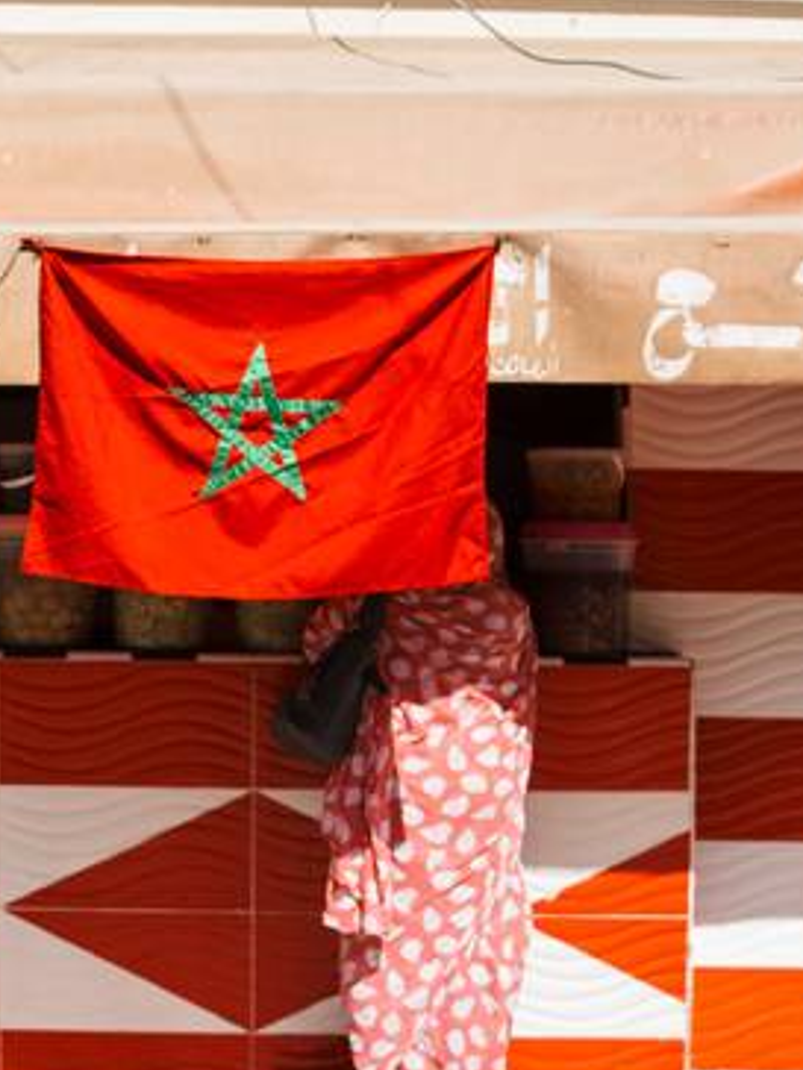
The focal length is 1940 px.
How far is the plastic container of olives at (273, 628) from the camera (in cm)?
626.6
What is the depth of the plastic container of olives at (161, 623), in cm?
626.6
